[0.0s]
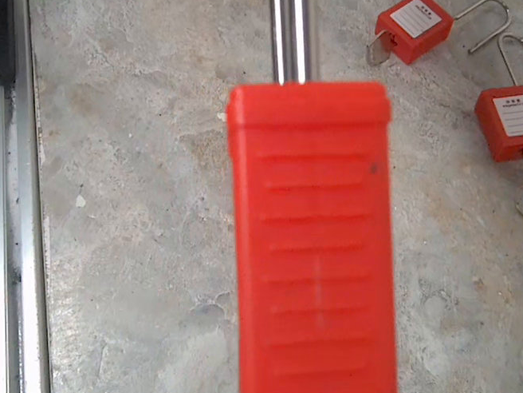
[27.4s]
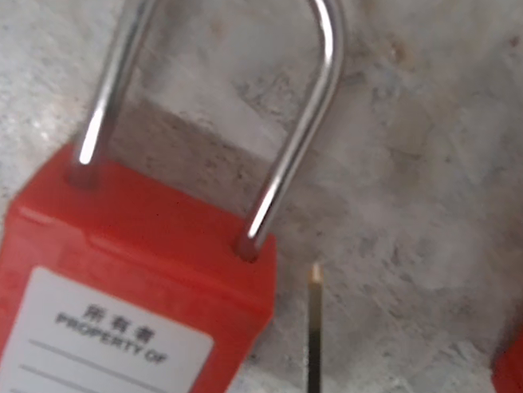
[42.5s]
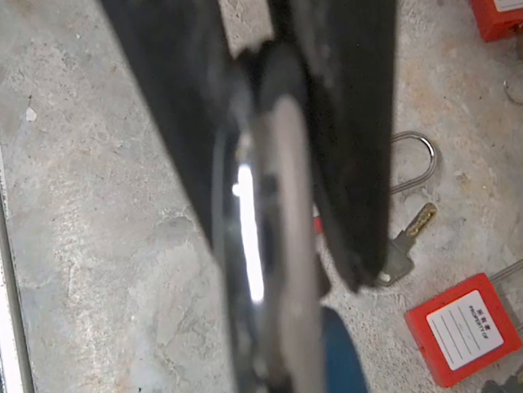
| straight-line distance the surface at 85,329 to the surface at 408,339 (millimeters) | 176 |
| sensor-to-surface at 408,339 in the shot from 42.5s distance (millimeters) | 290 |
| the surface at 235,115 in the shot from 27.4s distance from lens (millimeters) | 87 |
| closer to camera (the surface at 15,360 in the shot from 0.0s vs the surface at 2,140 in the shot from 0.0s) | surface at 15,360 in the shot from 0.0s |
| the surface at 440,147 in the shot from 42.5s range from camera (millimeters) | 311 |
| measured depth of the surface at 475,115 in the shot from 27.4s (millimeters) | 85 |
